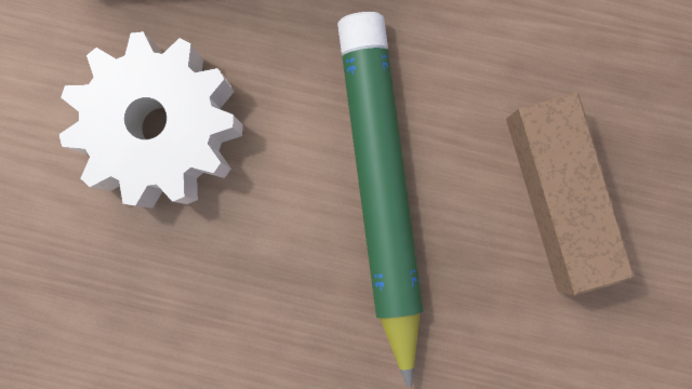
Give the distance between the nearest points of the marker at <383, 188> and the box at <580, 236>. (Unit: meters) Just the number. 0.039
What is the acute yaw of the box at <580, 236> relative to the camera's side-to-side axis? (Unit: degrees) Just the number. 74
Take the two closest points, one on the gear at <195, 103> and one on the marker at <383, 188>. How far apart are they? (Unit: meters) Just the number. 0.039
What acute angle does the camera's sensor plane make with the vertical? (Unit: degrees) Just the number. 87
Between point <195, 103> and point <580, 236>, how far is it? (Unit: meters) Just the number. 0.134
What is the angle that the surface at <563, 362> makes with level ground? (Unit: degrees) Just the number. 0
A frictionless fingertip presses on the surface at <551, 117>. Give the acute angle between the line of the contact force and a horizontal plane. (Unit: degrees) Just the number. 90
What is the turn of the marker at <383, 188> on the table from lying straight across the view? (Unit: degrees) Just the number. 83
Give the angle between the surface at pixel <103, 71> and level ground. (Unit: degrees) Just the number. 0
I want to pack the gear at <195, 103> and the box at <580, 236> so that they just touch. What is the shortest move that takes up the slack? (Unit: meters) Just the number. 0.095
